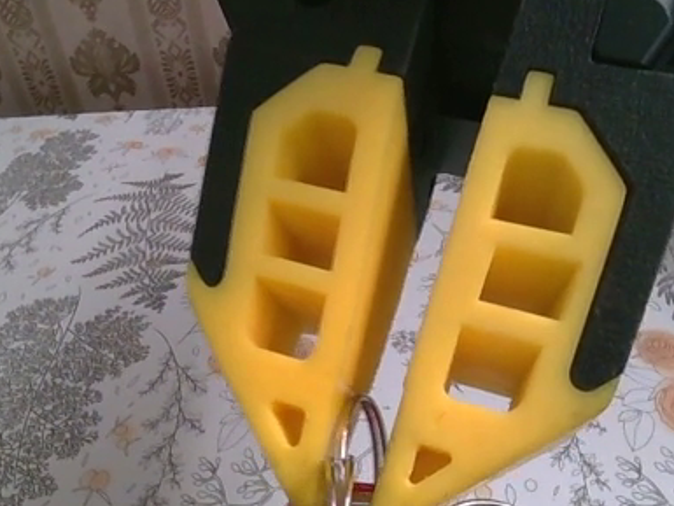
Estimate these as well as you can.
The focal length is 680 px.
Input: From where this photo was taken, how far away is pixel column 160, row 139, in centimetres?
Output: 59 centimetres
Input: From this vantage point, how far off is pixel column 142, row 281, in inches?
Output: 18 inches
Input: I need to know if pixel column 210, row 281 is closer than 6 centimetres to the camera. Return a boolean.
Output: False
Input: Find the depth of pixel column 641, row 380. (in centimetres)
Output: 36 centimetres
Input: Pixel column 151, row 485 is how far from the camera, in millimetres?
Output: 326 millimetres
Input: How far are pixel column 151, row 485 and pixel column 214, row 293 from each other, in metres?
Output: 0.26 metres
